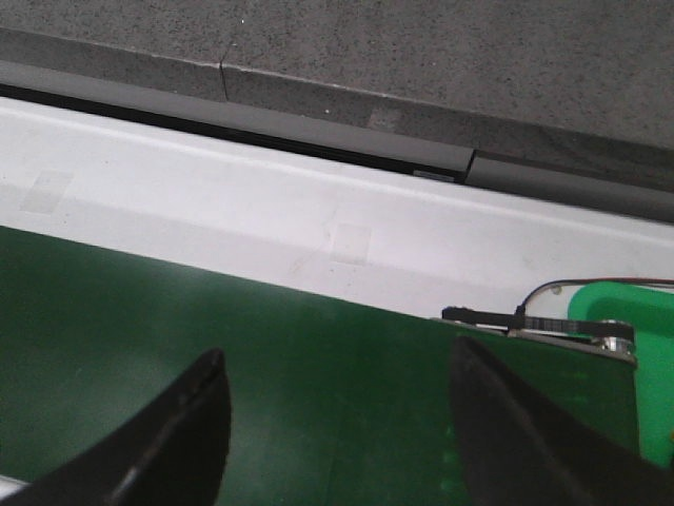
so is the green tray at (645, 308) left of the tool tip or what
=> no
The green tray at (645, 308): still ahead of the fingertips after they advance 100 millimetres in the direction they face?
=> yes
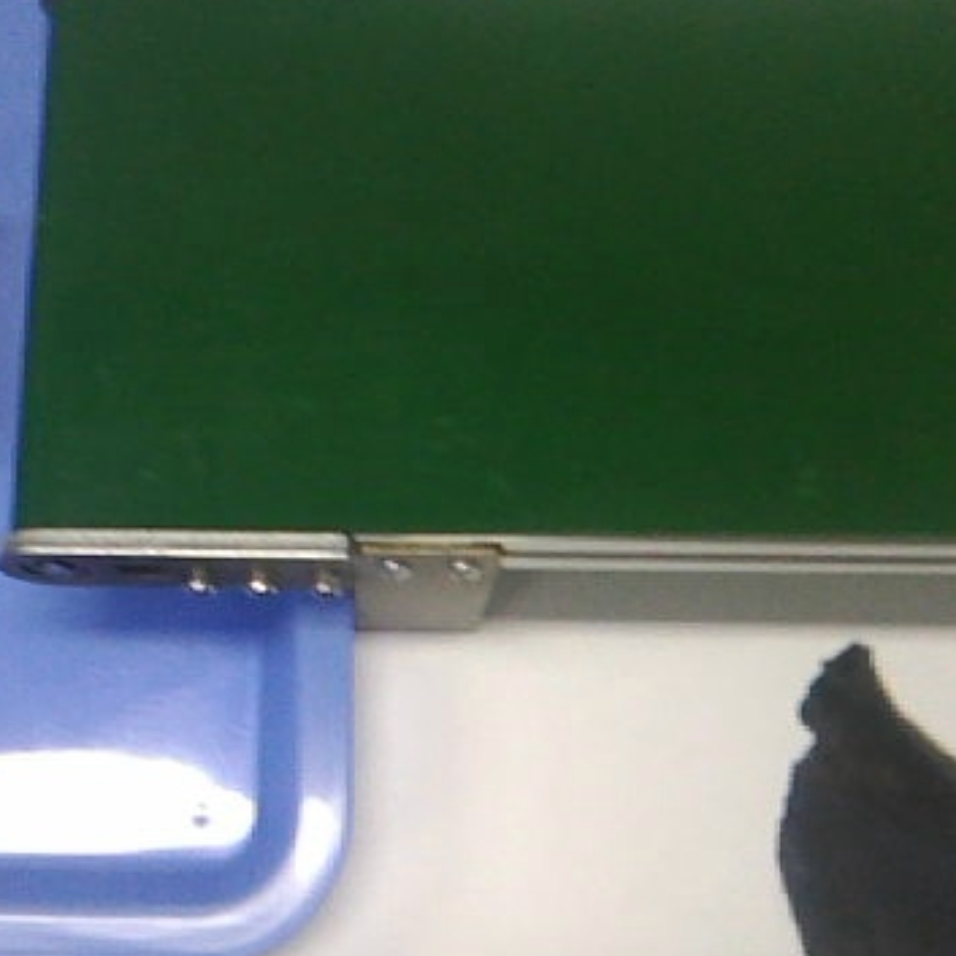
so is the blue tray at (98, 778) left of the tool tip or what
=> yes
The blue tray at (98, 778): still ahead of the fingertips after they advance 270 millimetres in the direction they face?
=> no
